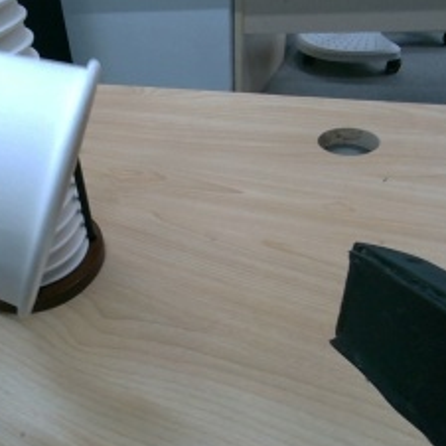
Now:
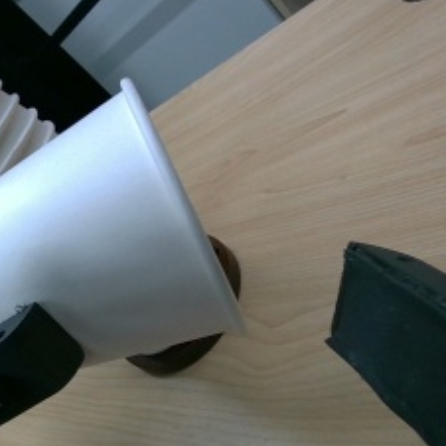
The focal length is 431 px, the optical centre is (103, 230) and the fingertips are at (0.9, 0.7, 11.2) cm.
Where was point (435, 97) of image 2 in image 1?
[295, 223]
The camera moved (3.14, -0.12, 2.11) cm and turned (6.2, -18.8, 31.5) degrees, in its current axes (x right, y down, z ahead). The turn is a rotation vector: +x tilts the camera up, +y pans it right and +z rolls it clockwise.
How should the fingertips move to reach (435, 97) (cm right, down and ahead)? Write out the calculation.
In image 1: (295, 223)
Lens distortion: small, but the shift is too small to rely on once the turn is undone
Estimated depth ≈ 24.2 cm
Right of the camera ≈ 18.8 cm
Down from the camera ≈ -7.6 cm
Offset = (right, down, depth) - fingertips = (18.8, -7.6, 24.2) - (0.9, 0.7, 11.2) = (17.9, -8.3, 13.0) cm
Would the fingertips close on that exact spot? no
